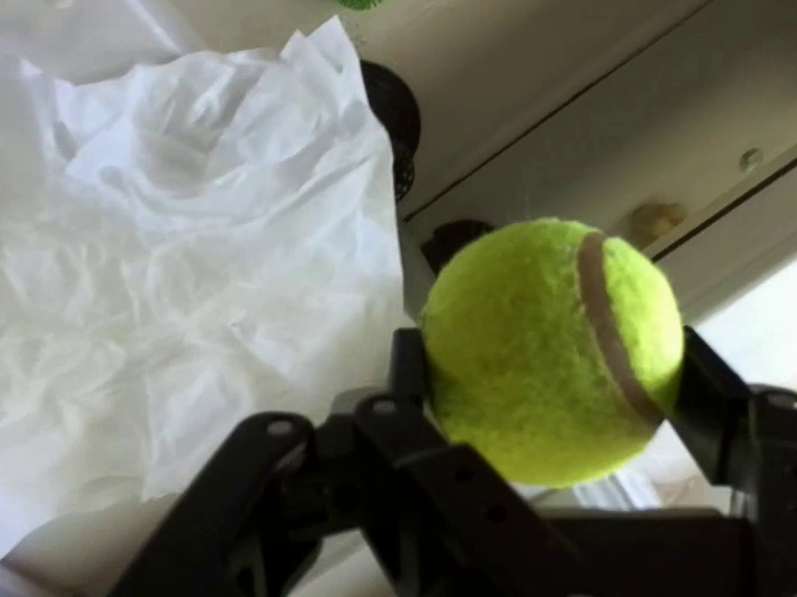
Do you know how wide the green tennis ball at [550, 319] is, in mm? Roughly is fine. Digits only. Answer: 55
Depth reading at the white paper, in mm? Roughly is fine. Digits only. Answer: 233
